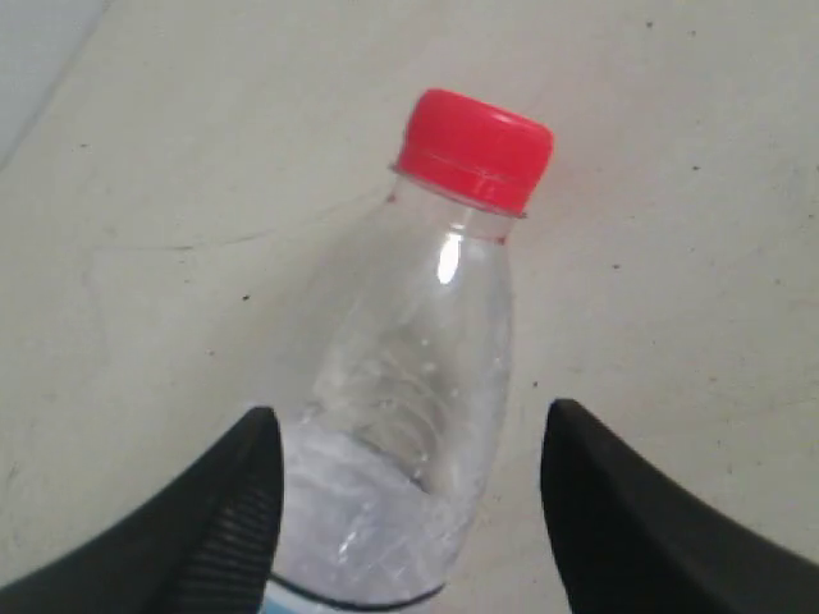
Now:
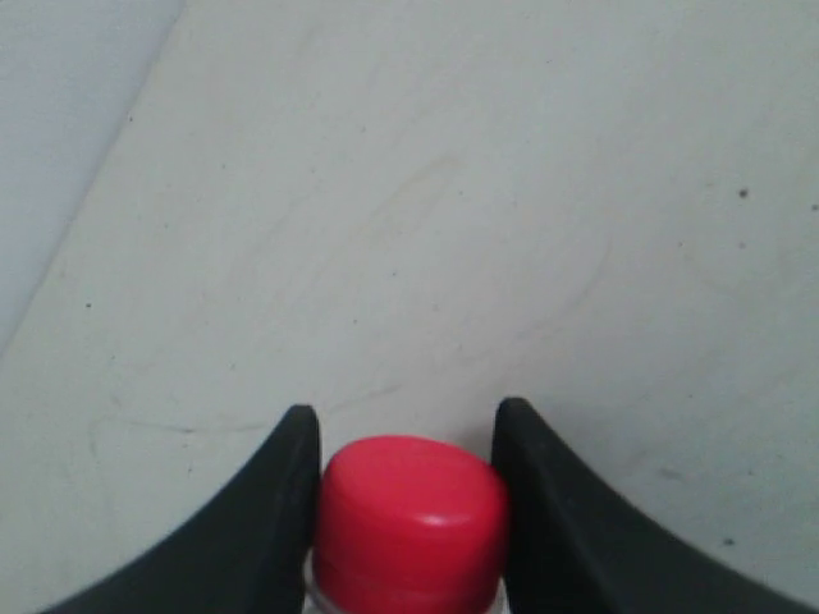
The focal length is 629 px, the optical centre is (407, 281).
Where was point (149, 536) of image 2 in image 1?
[143, 345]
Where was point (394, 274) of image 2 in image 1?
[383, 95]
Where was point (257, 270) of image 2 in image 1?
[258, 101]
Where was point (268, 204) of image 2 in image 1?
[269, 41]
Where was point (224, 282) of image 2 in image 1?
[225, 113]
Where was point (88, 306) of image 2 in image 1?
[81, 146]
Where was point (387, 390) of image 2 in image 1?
[372, 192]
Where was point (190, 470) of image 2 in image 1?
[187, 281]
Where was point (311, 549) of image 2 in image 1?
on the gripper
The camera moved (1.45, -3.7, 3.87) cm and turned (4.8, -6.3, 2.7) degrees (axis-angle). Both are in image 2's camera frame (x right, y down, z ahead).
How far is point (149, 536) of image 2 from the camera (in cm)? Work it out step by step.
Same point in image 1: (143, 345)
Lens distortion: small
With the camera's turn undone = (143, 345) rotated by (-4.8, 6.3, -2.7) degrees = (223, 406)
Parallax in y = 406 - 536 = -130 px
Pixels from centre = 406 - 281 = 125 px
Depth = (focal length * move down - pixels from centre * move ahead) / parallax = (629 * (-3.7) - 125 * 3.87) / (-130) = (-2327.3 - 483.75) / (-130) = -2811.05 / (-130) = 21.6 cm
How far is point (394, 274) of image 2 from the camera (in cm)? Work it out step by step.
Same point in image 1: (383, 95)
Lens distortion: small
With the camera's turn undone = (383, 95) rotated by (-4.8, 6.3, -2.7) degrees = (445, 151)
Parallax in y = 151 - 274 = -123 px
Pixels from centre = 151 - 281 = -130 px
Depth = (focal length * move down - pixels from centre * move ahead) / parallax = (629 * (-3.7) - (-130) * 3.87) / (-123) = (-2327.3 - (-503.1)) / (-123) = -1824.2 / (-123) = 14.8 cm
